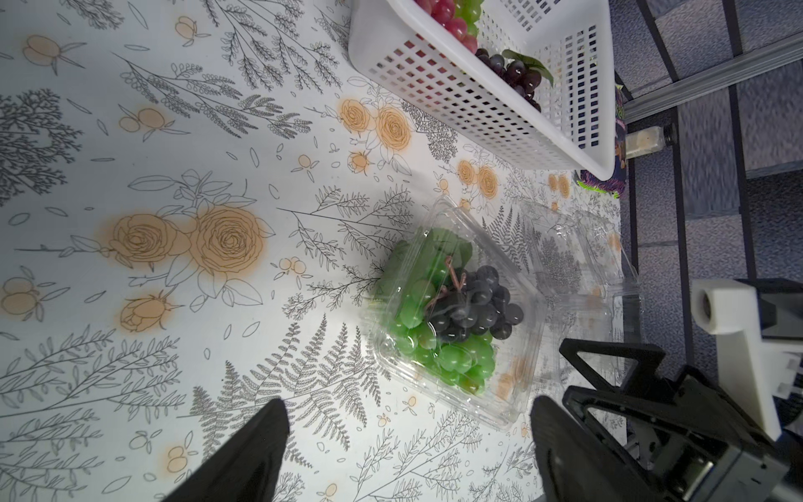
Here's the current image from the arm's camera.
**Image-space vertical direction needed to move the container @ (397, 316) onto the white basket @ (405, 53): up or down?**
Up.

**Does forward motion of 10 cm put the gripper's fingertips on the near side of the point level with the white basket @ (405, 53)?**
Yes.

